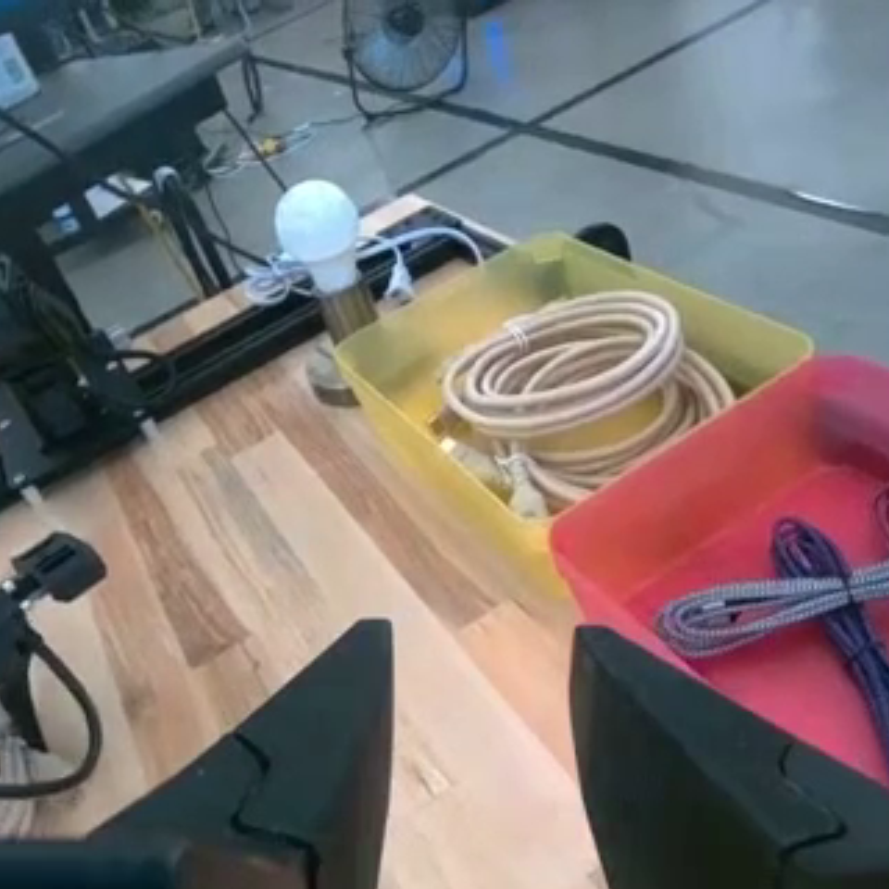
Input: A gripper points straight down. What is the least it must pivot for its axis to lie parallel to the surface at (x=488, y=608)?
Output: about 90 degrees
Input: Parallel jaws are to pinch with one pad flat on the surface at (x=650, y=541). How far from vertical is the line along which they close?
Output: about 84 degrees
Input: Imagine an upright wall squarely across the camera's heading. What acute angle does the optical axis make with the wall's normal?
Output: about 36 degrees
